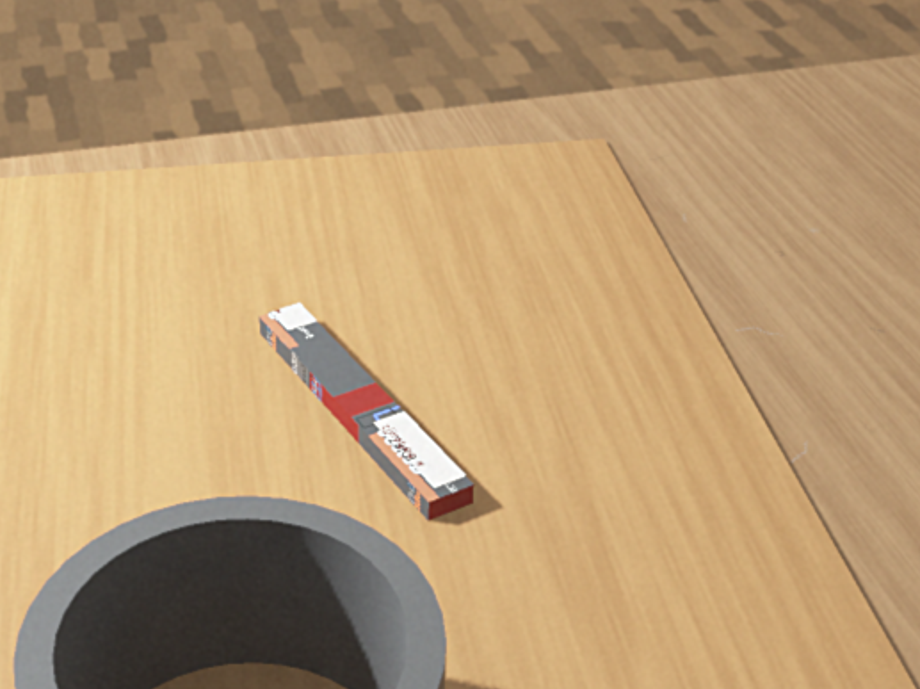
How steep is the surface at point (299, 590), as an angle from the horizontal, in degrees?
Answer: 90
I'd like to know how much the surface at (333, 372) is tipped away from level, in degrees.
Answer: 0
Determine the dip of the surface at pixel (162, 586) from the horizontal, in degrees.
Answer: 90
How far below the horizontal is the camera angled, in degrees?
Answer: 35
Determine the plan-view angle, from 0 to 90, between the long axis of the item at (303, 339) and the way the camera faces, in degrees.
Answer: 34
